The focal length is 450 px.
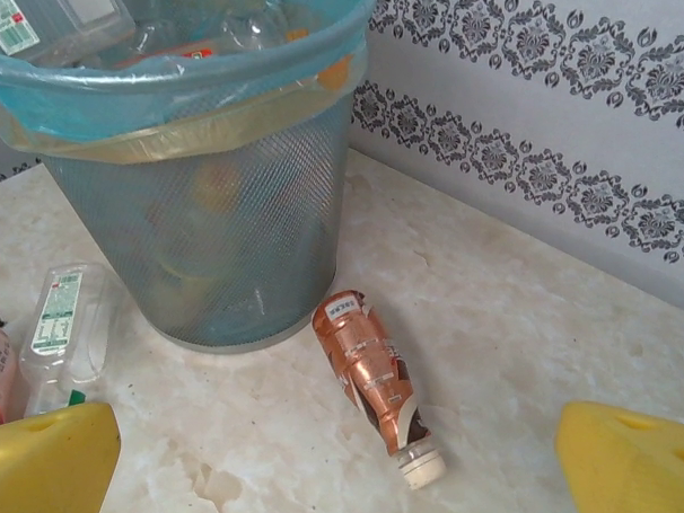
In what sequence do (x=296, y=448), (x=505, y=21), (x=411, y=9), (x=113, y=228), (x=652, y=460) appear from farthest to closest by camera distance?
1. (x=411, y=9)
2. (x=505, y=21)
3. (x=296, y=448)
4. (x=113, y=228)
5. (x=652, y=460)

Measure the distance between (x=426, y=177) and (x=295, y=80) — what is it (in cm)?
39.4

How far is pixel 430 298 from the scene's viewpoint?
469 mm

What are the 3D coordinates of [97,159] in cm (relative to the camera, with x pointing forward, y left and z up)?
(24.0, 13.4, 5.3)

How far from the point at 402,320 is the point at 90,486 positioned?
0.382 metres

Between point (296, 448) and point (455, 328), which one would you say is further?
point (455, 328)

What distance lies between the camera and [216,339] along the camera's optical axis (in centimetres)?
39.9

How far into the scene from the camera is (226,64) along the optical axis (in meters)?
0.212

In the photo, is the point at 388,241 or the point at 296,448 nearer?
the point at 296,448

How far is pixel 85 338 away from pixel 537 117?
0.484m

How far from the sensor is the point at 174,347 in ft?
1.386

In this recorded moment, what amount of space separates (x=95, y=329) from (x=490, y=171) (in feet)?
1.494

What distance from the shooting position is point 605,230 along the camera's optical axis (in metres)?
0.490

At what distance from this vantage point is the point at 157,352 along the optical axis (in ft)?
1.369

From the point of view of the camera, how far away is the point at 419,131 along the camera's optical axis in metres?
0.568

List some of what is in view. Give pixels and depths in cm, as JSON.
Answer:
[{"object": "bin", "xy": [222, 208], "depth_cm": 28.9}, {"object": "brown bottle", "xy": [375, 377], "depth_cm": 35.2}]

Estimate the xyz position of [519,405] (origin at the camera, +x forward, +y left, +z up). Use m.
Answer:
(0.392, -0.157, -0.132)

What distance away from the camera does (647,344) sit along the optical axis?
43.7 centimetres
